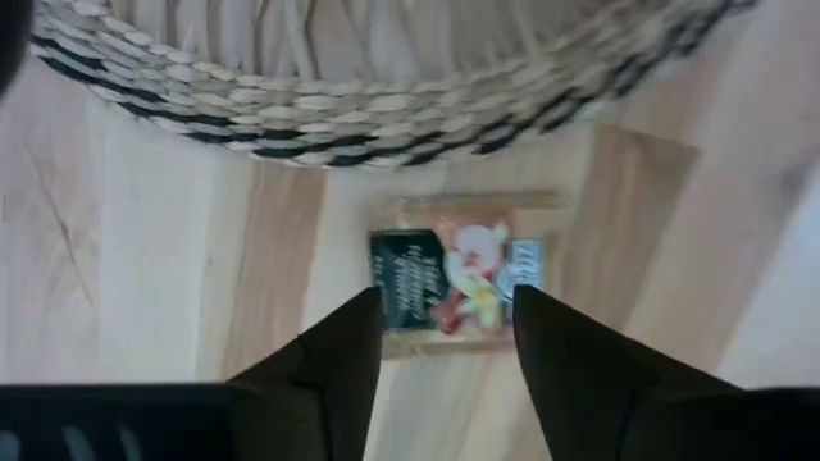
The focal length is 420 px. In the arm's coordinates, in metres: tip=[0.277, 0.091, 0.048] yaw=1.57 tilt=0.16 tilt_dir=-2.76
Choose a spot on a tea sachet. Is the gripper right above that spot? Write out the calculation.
Tea sachet: pixel (455, 272)
Spot straight below the gripper: (447, 258)
Gap right in the image ≈ 0.004 m
Gap up in the image ≈ -0.006 m
Image right, in the arm's axes = (cos(yaw), sin(yaw)) = (cos(1.57), sin(1.57)) = (0.001, 1.000)
Image up, in the arm's axes = (-sin(yaw), cos(yaw)) = (-1.000, 0.001)
Move = gap right · image right + gap up · image up = 0.004 · (0.001, 1.000) + (-0.006) · (-1.000, 0.001) = (0.006, 0.004) m
New position = tip + move = (0.277, 0.091) + (0.006, 0.004) = (0.283, 0.095) m
Length of the move = √(0.006² + 0.004²) = 0.007 m
Lined up (within 0.02 m)? 0.007 < 0.02, so yes
